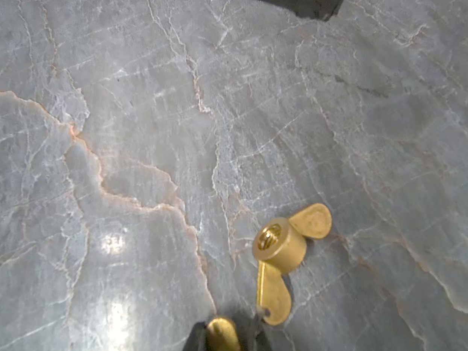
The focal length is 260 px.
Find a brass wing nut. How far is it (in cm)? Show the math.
Location: (280, 243)
Endpoints: (257, 305), (305, 208)
Span in the image = √((305 − 257)² + (305 − 208)²) = 108 px
Physical span ≈ 4.1 cm
Depth = focal length × physical span / span in the image = 260 × 4.1 / 108 = 9.9 cm
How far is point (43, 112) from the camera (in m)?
0.13
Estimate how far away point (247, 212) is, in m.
0.11
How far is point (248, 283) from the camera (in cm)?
10.4
